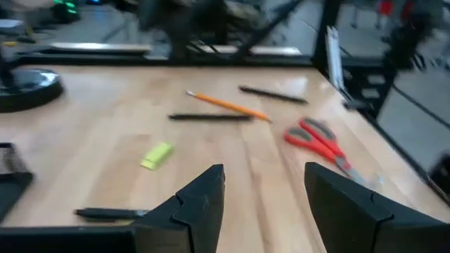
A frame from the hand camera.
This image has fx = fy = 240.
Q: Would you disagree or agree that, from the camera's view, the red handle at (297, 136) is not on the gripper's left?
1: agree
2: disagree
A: 1
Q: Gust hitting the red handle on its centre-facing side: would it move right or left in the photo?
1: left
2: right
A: 2
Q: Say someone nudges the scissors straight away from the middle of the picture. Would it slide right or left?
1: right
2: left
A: 1
